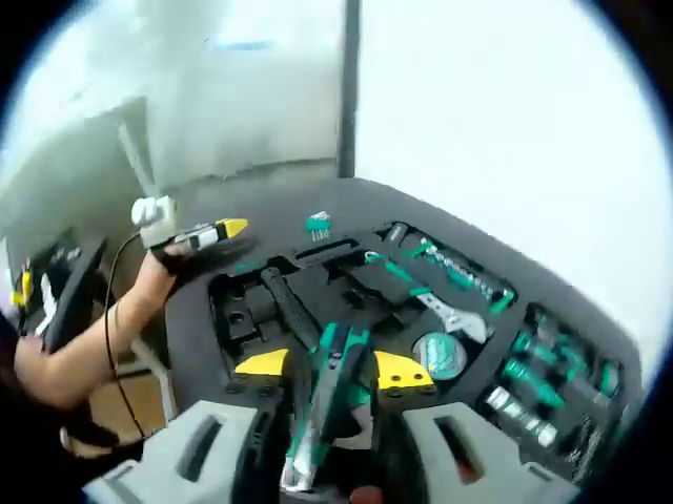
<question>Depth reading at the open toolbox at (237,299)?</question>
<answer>25.6 cm.</answer>
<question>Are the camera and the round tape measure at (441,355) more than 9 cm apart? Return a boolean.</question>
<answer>True</answer>
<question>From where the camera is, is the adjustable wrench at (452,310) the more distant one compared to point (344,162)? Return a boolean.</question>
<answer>False</answer>
